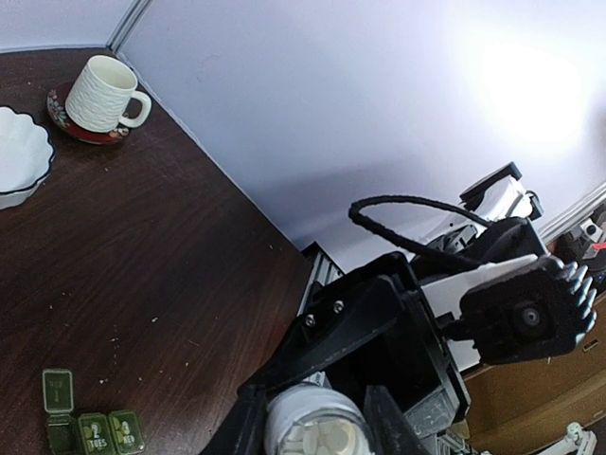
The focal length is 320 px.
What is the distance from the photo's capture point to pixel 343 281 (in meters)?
0.185

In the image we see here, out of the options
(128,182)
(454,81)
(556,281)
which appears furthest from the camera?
(454,81)

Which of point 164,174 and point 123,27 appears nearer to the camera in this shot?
point 164,174

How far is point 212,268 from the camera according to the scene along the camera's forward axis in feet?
1.517

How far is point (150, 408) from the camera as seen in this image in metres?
0.268

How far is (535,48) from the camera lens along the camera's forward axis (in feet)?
1.508

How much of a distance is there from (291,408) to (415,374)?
0.086 meters

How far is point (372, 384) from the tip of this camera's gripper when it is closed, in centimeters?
7.7

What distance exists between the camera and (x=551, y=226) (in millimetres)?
609

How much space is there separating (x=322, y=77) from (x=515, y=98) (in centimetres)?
40.2

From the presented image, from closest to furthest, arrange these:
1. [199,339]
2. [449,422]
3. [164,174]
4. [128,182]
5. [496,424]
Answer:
[449,422], [199,339], [128,182], [164,174], [496,424]

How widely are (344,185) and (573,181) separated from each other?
547 mm

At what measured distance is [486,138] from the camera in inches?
22.50

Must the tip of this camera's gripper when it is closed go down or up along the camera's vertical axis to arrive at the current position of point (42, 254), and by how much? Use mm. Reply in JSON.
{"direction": "up", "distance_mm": 34}

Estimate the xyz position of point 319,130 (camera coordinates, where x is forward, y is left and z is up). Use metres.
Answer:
(0.632, -0.016, 0.220)

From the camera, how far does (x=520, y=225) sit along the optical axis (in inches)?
7.22

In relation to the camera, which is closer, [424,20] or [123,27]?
[424,20]

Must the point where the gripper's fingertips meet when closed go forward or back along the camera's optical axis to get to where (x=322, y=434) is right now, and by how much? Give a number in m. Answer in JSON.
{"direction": "back", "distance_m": 0.023}

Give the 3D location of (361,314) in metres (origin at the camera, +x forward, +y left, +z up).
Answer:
(0.130, -0.021, -0.032)

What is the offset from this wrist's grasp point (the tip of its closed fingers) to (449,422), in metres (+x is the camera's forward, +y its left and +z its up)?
(0.036, -0.066, -0.038)

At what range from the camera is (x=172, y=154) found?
21.15 inches

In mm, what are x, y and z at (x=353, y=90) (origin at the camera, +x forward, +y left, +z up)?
(584, -83, 290)

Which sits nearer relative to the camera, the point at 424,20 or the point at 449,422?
the point at 449,422

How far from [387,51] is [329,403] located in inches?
24.67

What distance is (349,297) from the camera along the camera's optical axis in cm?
14.7

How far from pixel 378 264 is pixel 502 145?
22.96 inches

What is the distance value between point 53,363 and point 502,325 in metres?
0.347
